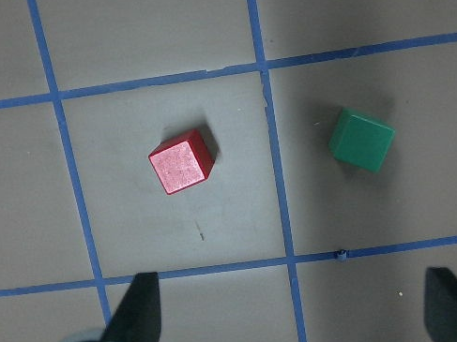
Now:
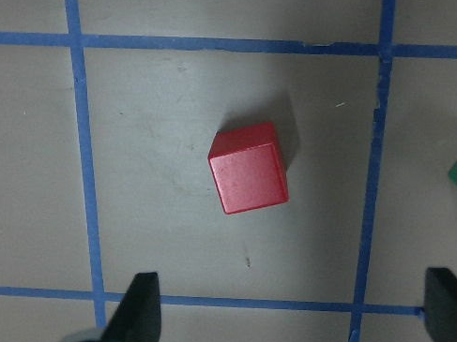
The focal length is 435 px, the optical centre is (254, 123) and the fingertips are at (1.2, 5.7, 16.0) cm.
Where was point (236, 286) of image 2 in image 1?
[197, 256]
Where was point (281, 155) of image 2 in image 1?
[207, 150]
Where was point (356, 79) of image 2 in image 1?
[247, 89]
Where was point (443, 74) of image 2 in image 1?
[306, 75]
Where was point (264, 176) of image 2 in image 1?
[188, 163]
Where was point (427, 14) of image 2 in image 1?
[284, 37]
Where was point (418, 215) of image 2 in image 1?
[314, 179]
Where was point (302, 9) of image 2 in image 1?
[200, 49]
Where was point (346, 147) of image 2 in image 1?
[252, 137]
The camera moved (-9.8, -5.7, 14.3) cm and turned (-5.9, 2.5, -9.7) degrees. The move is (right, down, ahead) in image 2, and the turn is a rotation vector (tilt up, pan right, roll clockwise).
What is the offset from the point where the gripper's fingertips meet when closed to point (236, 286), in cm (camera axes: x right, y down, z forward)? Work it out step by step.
In image 1: (197, 256)
Lens distortion: small
Corrected for the turn = (197, 256) rotated by (5.9, -2.5, 9.7) degrees = (162, 197)
Disparity in y = 197 - 286 = -89 px
Pixels from centre = 197 - 123 = 74 px
Depth = (focal length · move down - pixels from centre · move ahead) / disparity = (435 · (-5.7) - 74 · 14.3) / (-89) = (-2479.5 - 1058.2) / (-89) = -3537.7 / (-89) = 39.7 cm
Right of the camera = (x - centre x) · depth / focal length = (236 - 254) · 39.7 / 435 = -1.6 cm
Down from the camera = (y - centre y) · depth / focal length = (286 - 123) · 39.7 / 435 = 14.9 cm
Offset = (right, down, depth) - fingertips = (-1.6, 14.9, 39.7) - (1.2, 5.7, 16.0) = (-2.8, 9.2, 23.7) cm
Would the fingertips close on that exact spot? no
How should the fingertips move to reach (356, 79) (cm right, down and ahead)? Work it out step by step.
In image 1: (247, 89)
Lens distortion: small
Corrected for the turn = (247, 89) rotated by (5.9, -2.5, 9.7) degrees = (238, 41)
Disparity in x = 238 - 356 = -118 px
Pixels from centre = 238 - 254 = -16 px
Depth = (focal length · move right - pixels from centre · move ahead) / disparity = (435 · (-9.8) - (-16) · 14.3) / (-118) = (-4263 - (-228.8)) / (-118) = -4034.2 / (-118) = 34.2 cm
Right of the camera = (x - centre x) · depth / focal length = (356 - 254) · 34.2 / 435 = 8.0 cm
Down from the camera = (y - centre y) · depth / focal length = (79 - 123) · 34.2 / 435 = -3.5 cm
Offset = (right, down, depth) - fingertips = (8.0, -3.5, 34.2) - (1.2, 5.7, 16.0) = (6.8, -9.2, 18.2) cm
Would the fingertips close on that exact spot? no
